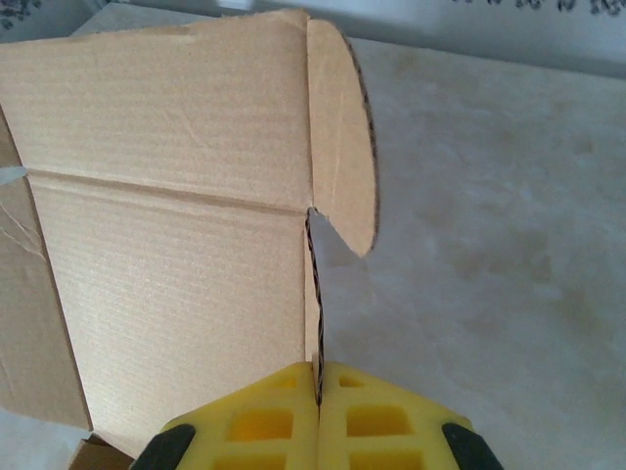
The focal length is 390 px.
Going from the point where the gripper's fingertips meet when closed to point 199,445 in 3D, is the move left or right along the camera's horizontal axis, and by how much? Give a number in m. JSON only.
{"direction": "left", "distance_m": 0.018}

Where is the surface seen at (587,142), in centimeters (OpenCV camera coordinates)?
(21.5, -7.6, 29.9)

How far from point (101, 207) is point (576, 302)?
271 millimetres

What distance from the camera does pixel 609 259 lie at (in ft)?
0.822

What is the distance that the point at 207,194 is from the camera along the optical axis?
117mm

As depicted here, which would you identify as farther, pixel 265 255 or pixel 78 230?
pixel 78 230

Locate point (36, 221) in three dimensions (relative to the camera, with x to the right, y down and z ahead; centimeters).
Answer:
(-11.9, -0.7, 16.3)

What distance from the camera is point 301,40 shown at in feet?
0.283

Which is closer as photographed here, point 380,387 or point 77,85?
point 380,387

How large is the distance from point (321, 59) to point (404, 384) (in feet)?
0.698

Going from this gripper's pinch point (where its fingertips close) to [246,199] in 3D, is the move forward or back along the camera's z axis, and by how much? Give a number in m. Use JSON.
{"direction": "forward", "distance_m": 0.018}

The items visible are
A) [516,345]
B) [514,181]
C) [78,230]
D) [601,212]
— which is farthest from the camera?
[514,181]

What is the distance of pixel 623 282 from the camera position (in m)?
0.242

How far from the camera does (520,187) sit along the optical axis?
0.293 m

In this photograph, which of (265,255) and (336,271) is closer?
(265,255)

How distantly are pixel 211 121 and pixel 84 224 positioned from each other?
80 mm

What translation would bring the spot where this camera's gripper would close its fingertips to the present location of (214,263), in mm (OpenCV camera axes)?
(-33, -27, 32)

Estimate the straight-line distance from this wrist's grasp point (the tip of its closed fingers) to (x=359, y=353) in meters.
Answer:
0.172

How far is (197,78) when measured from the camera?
10.5 centimetres

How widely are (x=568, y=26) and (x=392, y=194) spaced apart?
0.221m

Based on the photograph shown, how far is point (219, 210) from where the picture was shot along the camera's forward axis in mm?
117

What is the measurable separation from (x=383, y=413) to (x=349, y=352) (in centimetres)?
19.4

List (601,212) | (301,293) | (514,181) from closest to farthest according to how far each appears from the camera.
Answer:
1. (301,293)
2. (601,212)
3. (514,181)

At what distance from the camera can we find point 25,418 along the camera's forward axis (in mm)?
288

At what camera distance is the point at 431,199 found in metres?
0.305

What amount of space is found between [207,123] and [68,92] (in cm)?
6.1

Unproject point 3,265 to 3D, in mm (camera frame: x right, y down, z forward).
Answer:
(-142, 12, 175)
